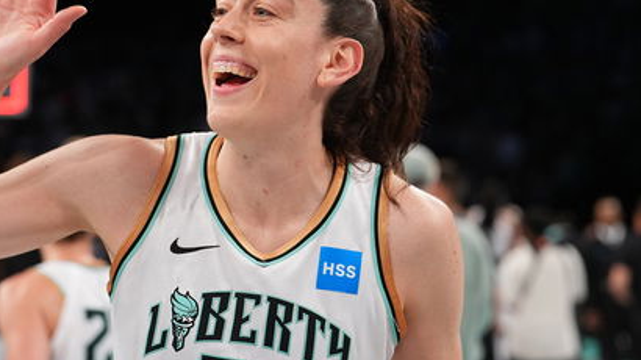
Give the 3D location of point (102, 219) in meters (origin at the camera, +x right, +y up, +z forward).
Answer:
(-0.39, -0.07, 2.37)

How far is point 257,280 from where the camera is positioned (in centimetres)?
232

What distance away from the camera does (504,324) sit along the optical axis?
9422mm

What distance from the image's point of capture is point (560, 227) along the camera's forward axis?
10.1 metres

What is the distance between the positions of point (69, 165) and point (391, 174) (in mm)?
625

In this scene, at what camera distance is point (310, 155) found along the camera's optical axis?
2.51 m

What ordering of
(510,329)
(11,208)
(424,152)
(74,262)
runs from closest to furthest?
1. (11,208)
2. (74,262)
3. (424,152)
4. (510,329)

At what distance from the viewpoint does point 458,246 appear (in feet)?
8.22

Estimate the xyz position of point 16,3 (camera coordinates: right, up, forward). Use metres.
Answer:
(-0.52, 0.30, 2.27)

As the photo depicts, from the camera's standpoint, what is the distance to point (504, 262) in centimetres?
963

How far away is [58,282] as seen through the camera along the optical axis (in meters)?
4.13

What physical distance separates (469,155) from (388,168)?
16.1 metres

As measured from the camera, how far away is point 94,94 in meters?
18.4

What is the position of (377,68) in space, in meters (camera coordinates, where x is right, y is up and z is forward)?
(0.11, 0.22, 2.66)

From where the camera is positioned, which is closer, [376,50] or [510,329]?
[376,50]

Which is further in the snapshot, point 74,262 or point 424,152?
point 424,152

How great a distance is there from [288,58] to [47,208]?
19.8 inches

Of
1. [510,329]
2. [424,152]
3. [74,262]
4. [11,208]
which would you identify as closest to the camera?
[11,208]

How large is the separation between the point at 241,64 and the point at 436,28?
744 millimetres

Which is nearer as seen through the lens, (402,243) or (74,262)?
(402,243)

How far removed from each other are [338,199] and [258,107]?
24 cm

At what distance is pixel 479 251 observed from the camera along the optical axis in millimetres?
5925

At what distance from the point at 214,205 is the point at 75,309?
1.84 meters
